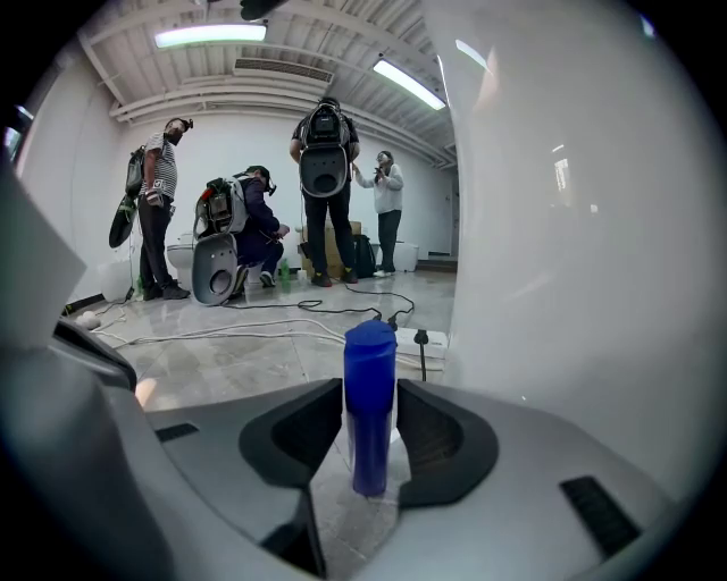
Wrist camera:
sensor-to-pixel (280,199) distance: 6.8 ft.
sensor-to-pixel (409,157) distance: 9.9 ft.
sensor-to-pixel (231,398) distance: 0.7 ft.
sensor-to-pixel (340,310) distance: 2.4 ft.
